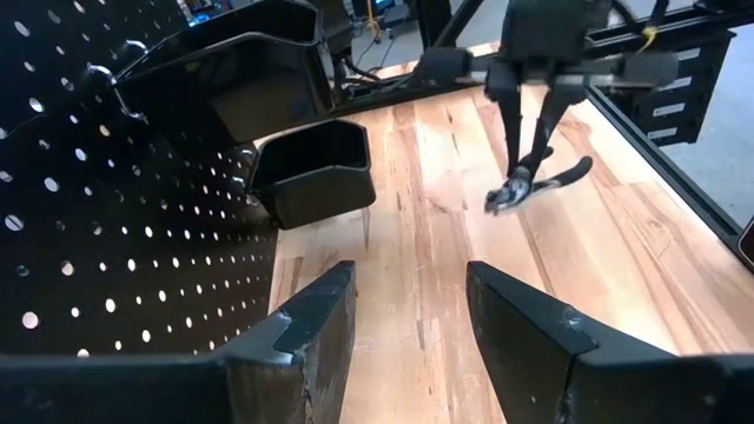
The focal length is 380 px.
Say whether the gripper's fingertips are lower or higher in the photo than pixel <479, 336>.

higher

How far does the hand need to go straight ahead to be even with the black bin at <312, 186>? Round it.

25cm

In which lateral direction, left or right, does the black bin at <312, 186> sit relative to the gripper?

left

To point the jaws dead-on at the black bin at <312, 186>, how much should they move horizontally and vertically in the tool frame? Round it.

8cm to the left, then 4cm down

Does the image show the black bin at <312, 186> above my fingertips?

yes

